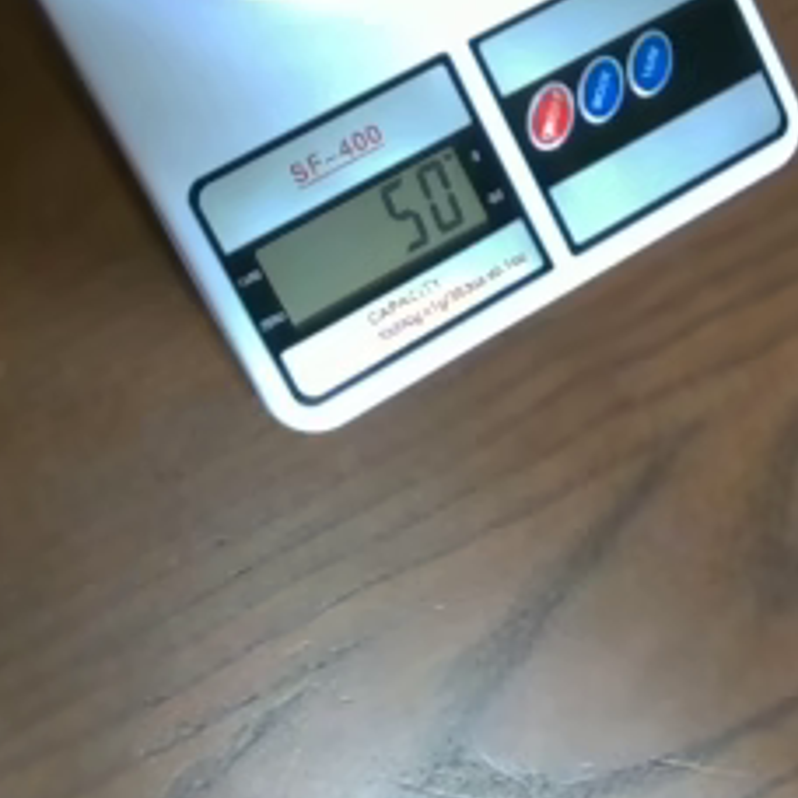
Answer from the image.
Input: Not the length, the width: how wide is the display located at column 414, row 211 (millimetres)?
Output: About 19 mm.
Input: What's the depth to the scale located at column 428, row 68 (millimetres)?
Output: Roughly 255 mm.
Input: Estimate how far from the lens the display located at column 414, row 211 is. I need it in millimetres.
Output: About 254 mm from the camera.
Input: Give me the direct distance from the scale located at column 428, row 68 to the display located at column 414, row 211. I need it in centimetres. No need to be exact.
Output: Straight line: 3 cm.
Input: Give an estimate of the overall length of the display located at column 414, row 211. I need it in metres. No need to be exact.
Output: Probably 0.05 m.
